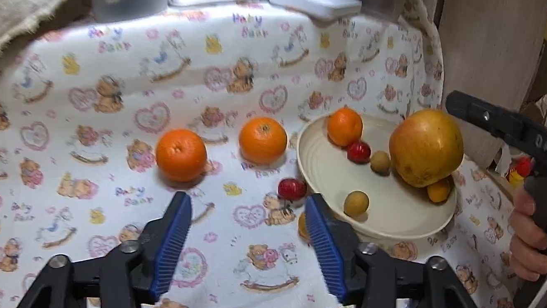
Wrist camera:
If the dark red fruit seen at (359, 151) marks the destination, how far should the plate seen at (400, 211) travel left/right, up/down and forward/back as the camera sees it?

left: 31 millimetres, up: 59 millimetres, forward: 48 millimetres

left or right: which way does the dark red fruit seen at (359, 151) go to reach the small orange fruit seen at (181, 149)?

left

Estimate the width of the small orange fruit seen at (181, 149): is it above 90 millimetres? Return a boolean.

false

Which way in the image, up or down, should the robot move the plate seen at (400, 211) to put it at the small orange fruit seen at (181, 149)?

up

